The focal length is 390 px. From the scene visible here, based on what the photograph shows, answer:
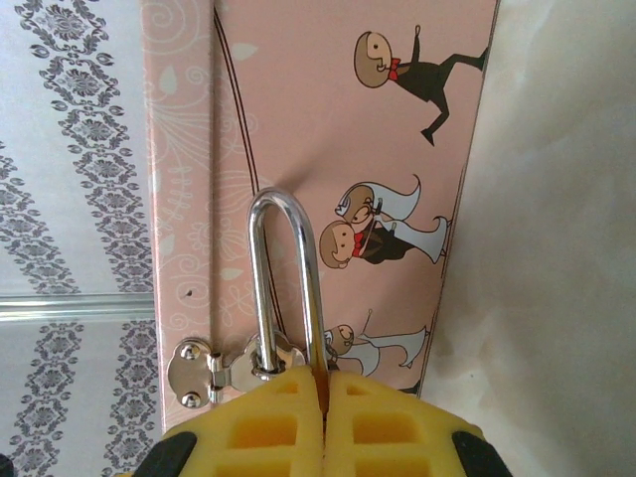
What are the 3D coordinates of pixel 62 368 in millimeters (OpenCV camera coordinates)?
(-439, 215, 663)

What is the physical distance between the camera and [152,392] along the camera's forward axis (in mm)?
674

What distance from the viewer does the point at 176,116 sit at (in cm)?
8.8

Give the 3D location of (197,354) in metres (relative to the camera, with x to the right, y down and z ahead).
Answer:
(-0.034, 0.032, 0.111)

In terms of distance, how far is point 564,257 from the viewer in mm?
81

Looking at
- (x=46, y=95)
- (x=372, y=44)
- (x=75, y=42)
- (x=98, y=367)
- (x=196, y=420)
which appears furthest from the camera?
(x=98, y=367)

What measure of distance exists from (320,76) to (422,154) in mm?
36

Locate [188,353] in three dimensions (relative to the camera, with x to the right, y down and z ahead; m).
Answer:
(-0.037, 0.031, 0.110)

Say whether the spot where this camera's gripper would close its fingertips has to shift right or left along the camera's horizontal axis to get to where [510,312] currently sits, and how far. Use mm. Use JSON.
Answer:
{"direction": "right", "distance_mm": 47}

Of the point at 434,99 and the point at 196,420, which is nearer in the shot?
the point at 196,420

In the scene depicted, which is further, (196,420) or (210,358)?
(210,358)

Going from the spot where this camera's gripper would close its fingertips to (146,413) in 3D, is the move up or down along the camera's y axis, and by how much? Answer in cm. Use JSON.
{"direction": "down", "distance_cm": 25.3}

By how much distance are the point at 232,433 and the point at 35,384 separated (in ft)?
2.493

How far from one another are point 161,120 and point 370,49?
0.171ft

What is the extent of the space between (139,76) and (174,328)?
1.233ft

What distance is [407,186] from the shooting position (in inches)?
4.36

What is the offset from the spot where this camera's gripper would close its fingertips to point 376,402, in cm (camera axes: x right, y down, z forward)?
(1.0, -0.5, -2.0)

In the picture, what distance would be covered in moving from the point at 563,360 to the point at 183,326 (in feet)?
0.305

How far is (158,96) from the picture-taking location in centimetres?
8.5

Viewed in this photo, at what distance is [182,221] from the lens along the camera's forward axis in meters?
0.097

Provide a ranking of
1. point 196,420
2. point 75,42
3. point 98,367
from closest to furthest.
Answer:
point 196,420
point 75,42
point 98,367

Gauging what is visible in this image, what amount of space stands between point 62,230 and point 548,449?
64.7cm

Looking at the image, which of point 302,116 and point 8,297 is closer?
point 302,116

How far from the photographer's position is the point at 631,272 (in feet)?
0.223

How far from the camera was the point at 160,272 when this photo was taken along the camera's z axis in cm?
10.1

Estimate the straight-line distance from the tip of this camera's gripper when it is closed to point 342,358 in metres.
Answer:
0.034

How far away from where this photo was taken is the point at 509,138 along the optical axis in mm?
97
